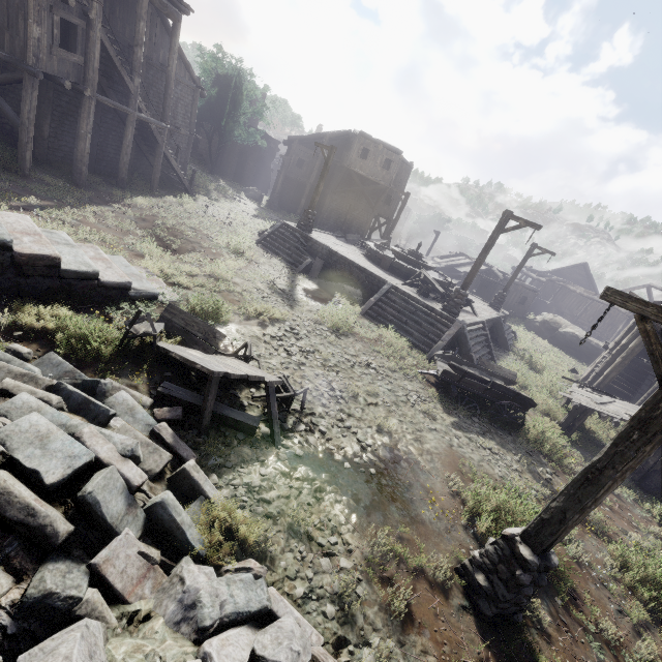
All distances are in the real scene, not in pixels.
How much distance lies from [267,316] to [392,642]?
8373 mm

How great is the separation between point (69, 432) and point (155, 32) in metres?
23.7

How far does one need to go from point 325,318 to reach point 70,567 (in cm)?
1007

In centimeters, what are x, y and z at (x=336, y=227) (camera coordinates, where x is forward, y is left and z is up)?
(3472, -60, 1090)

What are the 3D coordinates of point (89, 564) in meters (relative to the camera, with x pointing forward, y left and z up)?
(3.11, 2.27, -2.19)

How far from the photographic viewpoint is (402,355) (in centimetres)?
1247

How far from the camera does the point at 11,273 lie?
6.43 meters

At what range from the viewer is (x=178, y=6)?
642 inches

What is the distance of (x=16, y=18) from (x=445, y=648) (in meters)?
21.4

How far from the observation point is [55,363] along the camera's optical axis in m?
5.48

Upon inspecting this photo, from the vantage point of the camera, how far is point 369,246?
66.0ft

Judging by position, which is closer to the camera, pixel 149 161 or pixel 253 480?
pixel 253 480

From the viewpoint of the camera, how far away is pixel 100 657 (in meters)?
2.57

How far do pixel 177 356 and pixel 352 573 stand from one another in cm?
459

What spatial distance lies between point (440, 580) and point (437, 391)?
21.3 ft

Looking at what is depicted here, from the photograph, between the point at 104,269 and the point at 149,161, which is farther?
the point at 149,161

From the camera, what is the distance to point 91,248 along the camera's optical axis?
352 inches

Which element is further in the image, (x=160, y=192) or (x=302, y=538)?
(x=160, y=192)

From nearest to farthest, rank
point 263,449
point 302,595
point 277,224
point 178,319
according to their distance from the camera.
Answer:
point 302,595 → point 263,449 → point 178,319 → point 277,224

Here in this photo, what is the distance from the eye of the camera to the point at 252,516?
474 centimetres

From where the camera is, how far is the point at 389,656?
389cm

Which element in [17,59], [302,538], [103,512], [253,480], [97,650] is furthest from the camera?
[17,59]

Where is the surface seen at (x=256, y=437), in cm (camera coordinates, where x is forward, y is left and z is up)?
(603, 137, -193)
